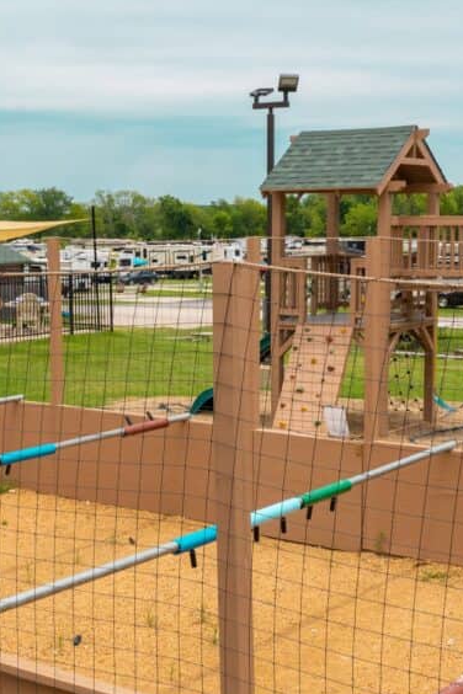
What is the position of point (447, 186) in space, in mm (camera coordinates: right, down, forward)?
(3026, -2246, 16658)

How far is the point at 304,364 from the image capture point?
13.4 metres

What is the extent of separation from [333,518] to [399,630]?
2.02m

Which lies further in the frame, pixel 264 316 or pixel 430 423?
pixel 264 316

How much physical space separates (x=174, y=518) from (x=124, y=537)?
65 cm

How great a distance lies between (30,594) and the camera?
5331mm

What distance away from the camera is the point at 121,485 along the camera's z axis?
408 inches

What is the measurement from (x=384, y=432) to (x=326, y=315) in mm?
5210

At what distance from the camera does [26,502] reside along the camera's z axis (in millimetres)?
10585

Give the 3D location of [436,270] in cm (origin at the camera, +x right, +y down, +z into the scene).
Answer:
(249, -93, 1441)

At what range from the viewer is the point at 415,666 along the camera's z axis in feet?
20.7

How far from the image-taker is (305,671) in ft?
20.5

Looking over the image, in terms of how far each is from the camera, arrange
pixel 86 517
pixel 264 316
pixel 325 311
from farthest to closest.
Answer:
pixel 264 316 > pixel 325 311 > pixel 86 517

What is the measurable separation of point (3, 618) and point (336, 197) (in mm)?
10180

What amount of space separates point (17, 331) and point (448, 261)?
37.3ft

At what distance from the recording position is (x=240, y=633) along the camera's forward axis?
4.12 m

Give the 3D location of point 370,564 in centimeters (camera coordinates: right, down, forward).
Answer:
(101, 159, 857)

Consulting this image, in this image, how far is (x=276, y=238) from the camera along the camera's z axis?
14.5m

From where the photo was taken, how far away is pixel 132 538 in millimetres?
9263

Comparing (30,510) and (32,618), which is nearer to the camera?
(32,618)

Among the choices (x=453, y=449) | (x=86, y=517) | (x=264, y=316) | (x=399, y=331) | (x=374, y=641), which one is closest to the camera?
(x=374, y=641)

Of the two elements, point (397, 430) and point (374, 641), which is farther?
point (397, 430)

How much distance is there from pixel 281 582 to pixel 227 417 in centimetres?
429
